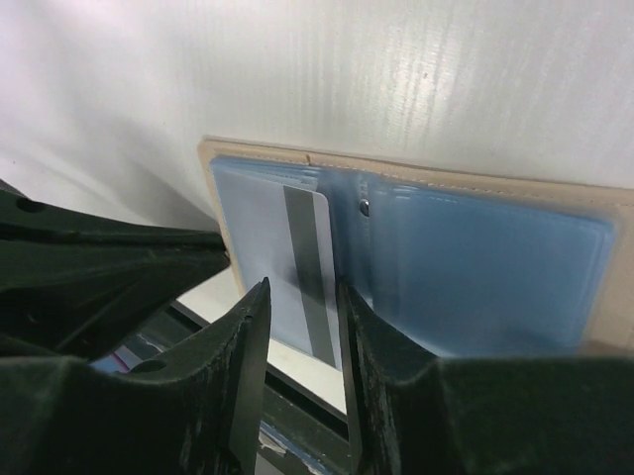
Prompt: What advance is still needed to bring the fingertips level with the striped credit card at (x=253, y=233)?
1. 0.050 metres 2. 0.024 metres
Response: 2.

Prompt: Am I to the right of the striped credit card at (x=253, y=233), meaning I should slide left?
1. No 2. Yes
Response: 2.

